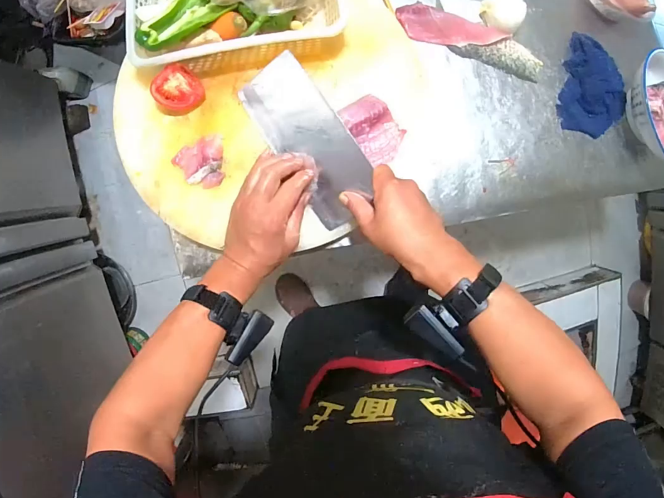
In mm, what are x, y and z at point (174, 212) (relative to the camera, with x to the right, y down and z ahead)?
(-202, -50, 472)

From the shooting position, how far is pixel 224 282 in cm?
40.9

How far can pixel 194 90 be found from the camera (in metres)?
0.43

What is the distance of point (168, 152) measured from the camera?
1.533ft

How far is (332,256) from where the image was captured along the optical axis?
1.51 meters

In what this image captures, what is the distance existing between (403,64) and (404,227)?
0.827 ft

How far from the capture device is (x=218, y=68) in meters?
0.45

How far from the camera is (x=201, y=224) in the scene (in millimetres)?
477

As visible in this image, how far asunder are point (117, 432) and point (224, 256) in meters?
0.23

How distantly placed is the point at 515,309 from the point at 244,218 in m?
0.29

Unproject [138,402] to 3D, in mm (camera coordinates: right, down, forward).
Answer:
(-166, 132, 286)

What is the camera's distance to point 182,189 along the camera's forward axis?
0.47 meters

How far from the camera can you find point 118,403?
27.9cm

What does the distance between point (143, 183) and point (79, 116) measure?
1120 millimetres

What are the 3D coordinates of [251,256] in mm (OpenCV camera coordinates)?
(-88, 8, 421)

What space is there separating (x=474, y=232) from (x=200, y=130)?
1.18 m

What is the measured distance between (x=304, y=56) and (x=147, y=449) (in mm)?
484

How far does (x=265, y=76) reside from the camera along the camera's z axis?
43.5cm
